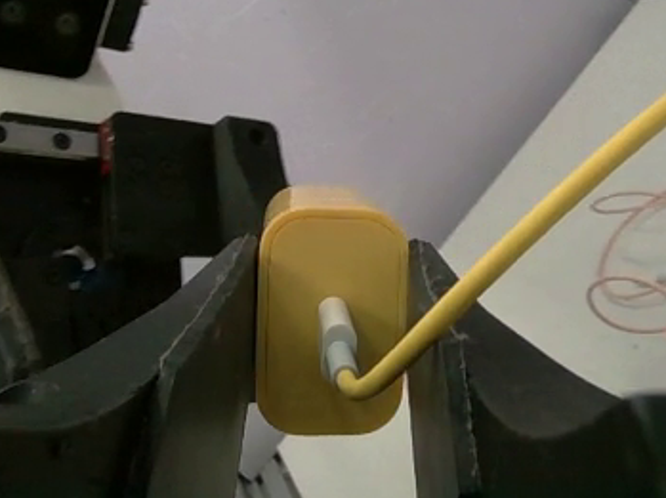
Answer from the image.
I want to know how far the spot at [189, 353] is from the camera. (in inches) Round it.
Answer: Somewhere near 4 in.
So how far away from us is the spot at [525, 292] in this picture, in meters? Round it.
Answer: Depth: 0.65 m.
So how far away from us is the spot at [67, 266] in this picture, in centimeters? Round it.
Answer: About 24 cm from the camera.
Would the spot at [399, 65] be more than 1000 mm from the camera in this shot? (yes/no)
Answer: No
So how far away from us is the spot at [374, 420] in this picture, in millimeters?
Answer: Roughly 139 mm from the viewpoint.
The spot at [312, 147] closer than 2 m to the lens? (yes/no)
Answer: Yes
